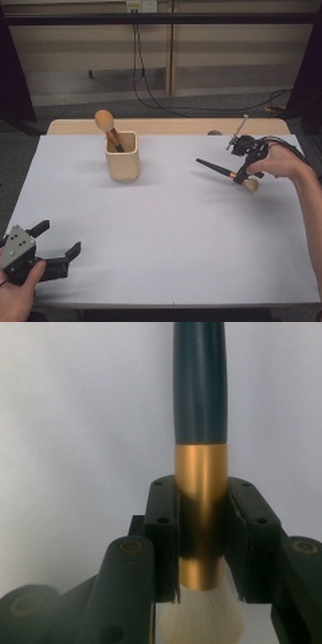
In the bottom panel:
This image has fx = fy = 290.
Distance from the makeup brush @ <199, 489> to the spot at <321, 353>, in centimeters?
9.2 centimeters

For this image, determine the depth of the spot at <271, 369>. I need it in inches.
4.9 inches

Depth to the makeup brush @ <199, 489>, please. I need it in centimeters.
8.1 centimeters

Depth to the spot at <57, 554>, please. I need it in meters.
0.143 meters

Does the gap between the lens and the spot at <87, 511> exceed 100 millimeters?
yes

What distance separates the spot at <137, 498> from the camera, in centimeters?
13.6 centimeters

